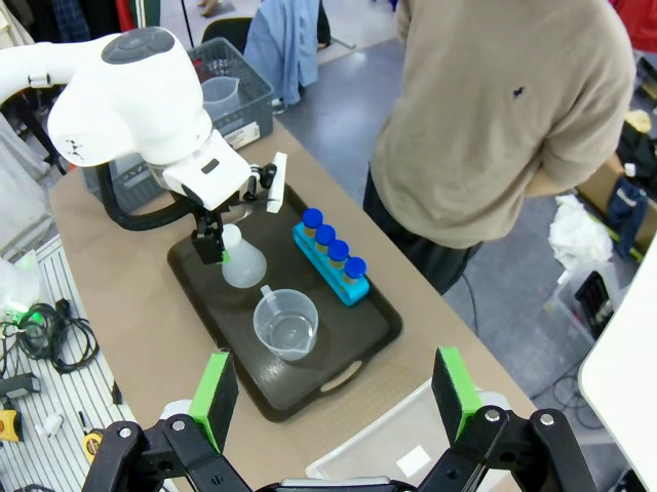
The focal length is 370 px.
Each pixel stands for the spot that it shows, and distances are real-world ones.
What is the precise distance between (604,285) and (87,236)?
193.2cm

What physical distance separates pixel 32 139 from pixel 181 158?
270.3cm

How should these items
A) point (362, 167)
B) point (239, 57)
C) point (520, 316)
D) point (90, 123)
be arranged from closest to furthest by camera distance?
1. point (90, 123)
2. point (239, 57)
3. point (520, 316)
4. point (362, 167)

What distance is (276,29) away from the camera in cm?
155.5

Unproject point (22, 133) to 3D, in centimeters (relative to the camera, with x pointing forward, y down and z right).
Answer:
(203.5, -90.7, -233.1)

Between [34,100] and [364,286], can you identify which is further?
[34,100]

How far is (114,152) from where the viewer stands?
0.321 meters

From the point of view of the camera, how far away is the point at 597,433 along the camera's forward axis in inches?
51.95

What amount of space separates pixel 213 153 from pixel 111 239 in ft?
1.611

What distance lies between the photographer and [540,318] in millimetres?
1592

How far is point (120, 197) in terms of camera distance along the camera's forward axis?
2.266 feet

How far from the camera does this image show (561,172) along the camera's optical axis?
1.679ft

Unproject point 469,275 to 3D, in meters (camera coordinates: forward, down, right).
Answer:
(1.668, 0.105, 0.661)

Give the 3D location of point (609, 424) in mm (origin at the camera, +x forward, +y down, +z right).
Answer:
(555, 357, 582)

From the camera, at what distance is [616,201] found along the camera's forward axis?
1.608m

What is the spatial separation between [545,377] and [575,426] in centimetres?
30.9

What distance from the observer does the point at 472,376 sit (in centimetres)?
61.1

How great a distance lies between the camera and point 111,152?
0.320m

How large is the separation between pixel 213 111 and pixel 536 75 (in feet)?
2.081

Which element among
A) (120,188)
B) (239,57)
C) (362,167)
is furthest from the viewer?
(362,167)

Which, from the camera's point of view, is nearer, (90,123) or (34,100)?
(90,123)

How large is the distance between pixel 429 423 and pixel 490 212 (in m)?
0.405

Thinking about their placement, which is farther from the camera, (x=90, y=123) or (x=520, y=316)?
(x=520, y=316)
